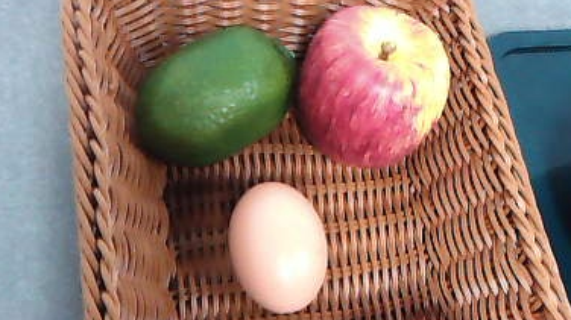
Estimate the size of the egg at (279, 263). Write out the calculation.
Physical size ≈ 5.9 cm
Opposite edges: (268, 182), (287, 313)
Size in pixels = √((287 − 268)² + (313 − 182)²) = 132 px
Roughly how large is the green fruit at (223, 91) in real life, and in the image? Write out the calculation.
Physical size ≈ 8.2 cm
Opposite edges: (141, 141), (289, 52)
Size in pixels = √((289 − 141)² + (141 − 52)²) = 173 px
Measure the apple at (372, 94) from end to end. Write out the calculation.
Physical size ≈ 7.5 cm
Opposite edges: (360, 166), (387, 9)
Size in pixels = √((387 − 360)² + (166 − 9)²) = 159 px
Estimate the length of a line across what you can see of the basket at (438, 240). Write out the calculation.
Physical size ≈ 19.8 cm
Opposite edges: (78, 205), (535, 205)
Size in pixels = 535 − 78 = 457 px
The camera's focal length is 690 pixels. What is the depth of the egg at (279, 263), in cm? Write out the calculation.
Depth = focal length × physical size ÷ size in pixels = 690 × 5.9 ÷ 132 = 30.8 cm
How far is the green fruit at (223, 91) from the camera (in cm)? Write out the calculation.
Depth = focal length × physical size ÷ size in pixels = 690 × 8.2 ÷ 173 = 32.7 cm
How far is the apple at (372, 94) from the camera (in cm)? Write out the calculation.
Depth = focal length × physical size ÷ size in pixels = 690 × 7.5 ÷ 159 = 32.5 cm
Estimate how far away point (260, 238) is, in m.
0.298
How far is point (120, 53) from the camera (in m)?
0.326
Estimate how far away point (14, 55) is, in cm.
35.8
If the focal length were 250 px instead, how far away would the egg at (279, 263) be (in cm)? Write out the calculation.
Depth = focal length × physical size ÷ size in pixels = 250 × 5.9 ÷ 132 = 11.2 cm
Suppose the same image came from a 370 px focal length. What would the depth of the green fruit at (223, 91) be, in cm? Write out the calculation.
Depth = focal length × physical size ÷ size in pixels = 370 × 8.2 ÷ 173 = 17.5 cm
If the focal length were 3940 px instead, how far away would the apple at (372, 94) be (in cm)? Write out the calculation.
Depth = focal length × physical size ÷ size in pixels = 3940 × 7.5 ÷ 159 = 185.8 cm
